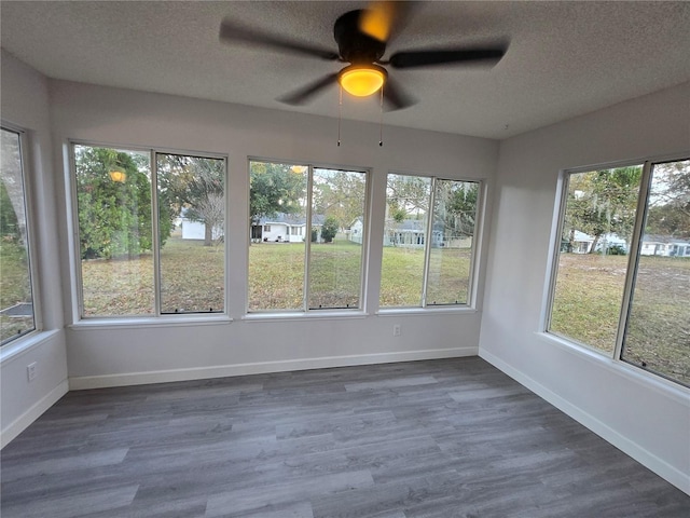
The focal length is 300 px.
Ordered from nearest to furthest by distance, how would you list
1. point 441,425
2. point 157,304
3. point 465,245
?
point 441,425 → point 157,304 → point 465,245

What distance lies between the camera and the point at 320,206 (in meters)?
3.16

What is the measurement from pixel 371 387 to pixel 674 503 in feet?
6.76

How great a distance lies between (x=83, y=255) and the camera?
2.64 metres

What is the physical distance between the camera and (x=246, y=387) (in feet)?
9.24

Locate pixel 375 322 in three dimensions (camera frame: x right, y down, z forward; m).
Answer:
(0.35, 0.71, 3.39)

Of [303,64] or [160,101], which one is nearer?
[303,64]

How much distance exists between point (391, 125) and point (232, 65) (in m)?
1.66

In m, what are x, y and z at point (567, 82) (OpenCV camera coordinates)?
(1.53, -1.21, 2.06)

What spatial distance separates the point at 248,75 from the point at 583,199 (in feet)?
9.81

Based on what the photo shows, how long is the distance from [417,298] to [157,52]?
3.21 m

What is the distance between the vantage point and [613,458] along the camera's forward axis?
7.07ft

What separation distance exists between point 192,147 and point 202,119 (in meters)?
0.26

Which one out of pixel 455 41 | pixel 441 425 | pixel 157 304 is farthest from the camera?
pixel 157 304

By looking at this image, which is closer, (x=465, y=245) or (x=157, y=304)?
(x=157, y=304)

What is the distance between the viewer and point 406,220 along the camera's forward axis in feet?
11.2

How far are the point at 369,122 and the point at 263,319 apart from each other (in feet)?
7.43

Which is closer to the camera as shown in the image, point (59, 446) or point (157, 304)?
point (59, 446)

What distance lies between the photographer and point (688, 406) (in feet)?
6.22

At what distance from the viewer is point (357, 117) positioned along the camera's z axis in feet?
9.53

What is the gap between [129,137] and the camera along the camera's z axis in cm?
254

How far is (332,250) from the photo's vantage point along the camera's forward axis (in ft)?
10.7

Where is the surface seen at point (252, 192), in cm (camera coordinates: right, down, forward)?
(-91, -65, 296)
